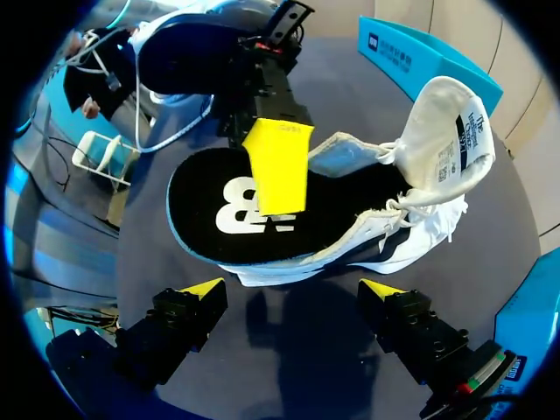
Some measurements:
Query: please estimate depth for the spot at pixel (364, 75)
(Unit: cm)
Result: 32.4
Query: Depth reading at the spot at pixel (160, 150)? (Unit: cm)
Result: 30.3
Query: Estimate the camera's range to the spot at pixel (258, 157). (Unit: cm)
Result: 7.8
